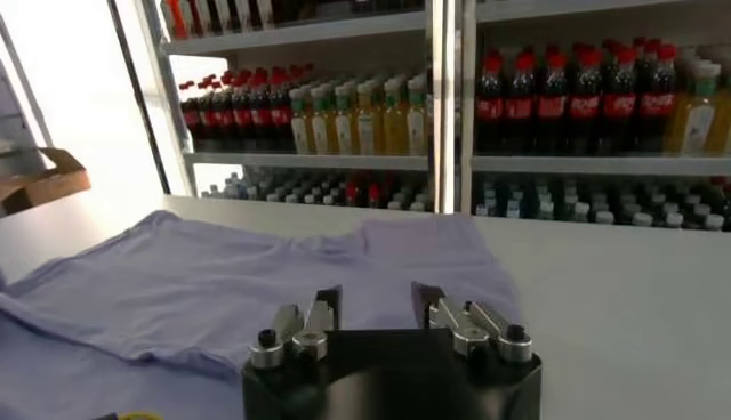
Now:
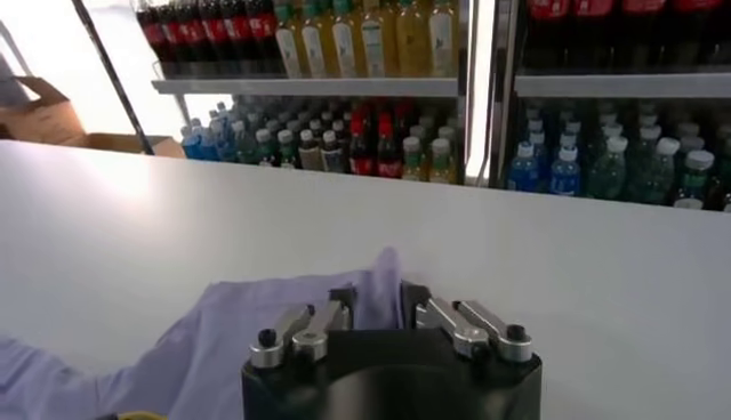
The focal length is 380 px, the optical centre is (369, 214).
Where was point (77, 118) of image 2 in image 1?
[89, 184]
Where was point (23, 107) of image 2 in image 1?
[38, 175]
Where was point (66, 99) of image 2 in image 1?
[83, 169]
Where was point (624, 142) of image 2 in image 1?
[551, 205]
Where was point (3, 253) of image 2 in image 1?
[136, 248]
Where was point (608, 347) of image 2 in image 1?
[489, 271]
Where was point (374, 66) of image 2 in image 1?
[366, 147]
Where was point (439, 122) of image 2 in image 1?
[415, 191]
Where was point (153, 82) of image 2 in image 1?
[184, 155]
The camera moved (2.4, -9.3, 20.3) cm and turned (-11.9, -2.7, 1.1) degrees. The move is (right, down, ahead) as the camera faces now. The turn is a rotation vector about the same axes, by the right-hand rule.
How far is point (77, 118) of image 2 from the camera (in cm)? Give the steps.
In image 1: (89, 184)
Lens distortion: small
With the camera's turn undone = (89, 184) rotated by (11.9, 2.7, -1.1) degrees = (105, 110)
Parallax in x = 105 − 77 = 28 px
Pixels from centre = 105 − 369 = -264 px
Depth = (focal length × move right − pixels from centre × move ahead) / parallax = (380 × 2.4 − (-264) × 20.3) / 28 = (912 − (-5359.2)) / 28 = 6271.2 / 28 = 224.0 cm
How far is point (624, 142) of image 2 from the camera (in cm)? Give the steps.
In image 1: (551, 205)
Lens distortion: small
With the camera's turn undone = (551, 205) rotated by (11.9, 2.7, -1.1) degrees = (578, 119)
Parallax in x = 578 − 624 = -46 px
Pixels from centre = 578 − 369 = 209 px
Depth = (focal length × move right − pixels from centre × move ahead) / parallax = (380 × 2.4 − 209 × 20.3) / (-46) = (912 − 4242.7) / (-46) = -3330.7 / (-46) = 72.4 cm
